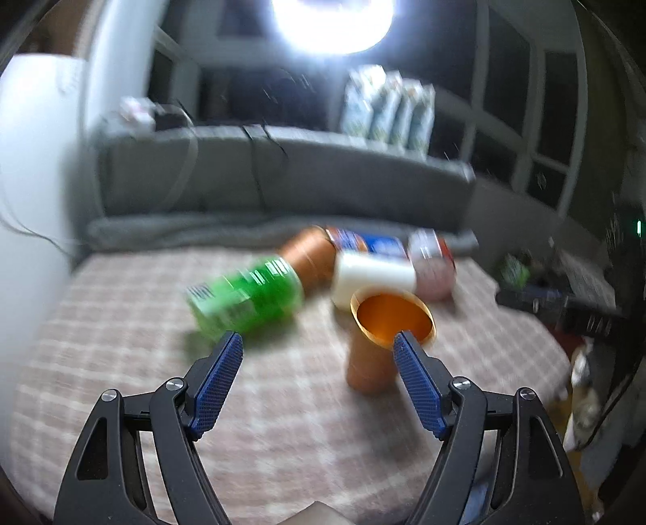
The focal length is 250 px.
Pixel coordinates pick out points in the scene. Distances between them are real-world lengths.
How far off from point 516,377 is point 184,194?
0.60 m

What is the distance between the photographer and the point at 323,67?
0.89 m

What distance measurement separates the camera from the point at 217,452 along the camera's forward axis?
0.470 ft

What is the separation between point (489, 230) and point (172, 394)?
2.546ft

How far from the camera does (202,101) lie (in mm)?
872

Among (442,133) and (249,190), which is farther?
(442,133)

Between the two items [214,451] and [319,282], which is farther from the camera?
[319,282]

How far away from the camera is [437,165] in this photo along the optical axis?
1.522 ft

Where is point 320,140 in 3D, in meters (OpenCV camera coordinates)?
(0.003, -0.225, 0.396)

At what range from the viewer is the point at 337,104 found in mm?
1011

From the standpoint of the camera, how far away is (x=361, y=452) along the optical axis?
0.534 ft

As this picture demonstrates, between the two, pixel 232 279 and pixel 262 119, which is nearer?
pixel 232 279

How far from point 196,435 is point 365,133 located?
65.9cm

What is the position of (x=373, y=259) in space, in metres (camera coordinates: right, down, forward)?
(0.069, -0.012, 0.306)

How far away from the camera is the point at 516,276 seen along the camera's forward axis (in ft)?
2.02

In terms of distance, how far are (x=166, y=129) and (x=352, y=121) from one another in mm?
440

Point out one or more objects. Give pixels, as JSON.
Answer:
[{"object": "orange metal cup", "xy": [384, 339]}]

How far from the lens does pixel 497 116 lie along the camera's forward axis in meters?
1.11
